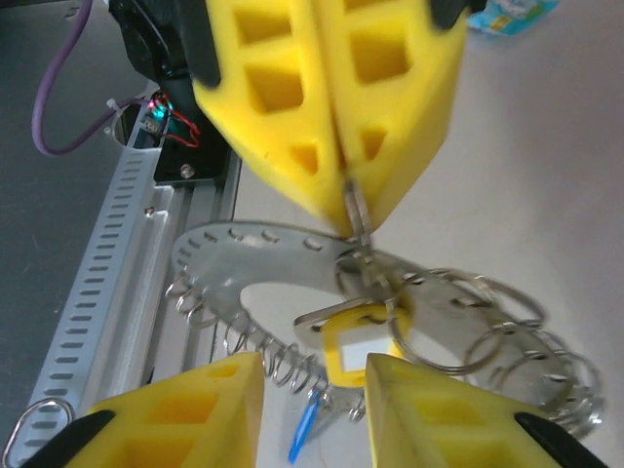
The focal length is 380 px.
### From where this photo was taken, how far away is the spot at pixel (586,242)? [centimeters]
About 28.3 cm

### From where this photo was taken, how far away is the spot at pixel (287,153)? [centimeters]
About 7.1 cm

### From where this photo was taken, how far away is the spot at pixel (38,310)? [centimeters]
About 31.1 cm

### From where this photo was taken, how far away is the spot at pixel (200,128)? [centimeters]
About 37.7 cm

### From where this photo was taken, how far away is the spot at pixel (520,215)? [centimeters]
About 30.1 cm

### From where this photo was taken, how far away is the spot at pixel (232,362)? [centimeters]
About 8.4 cm

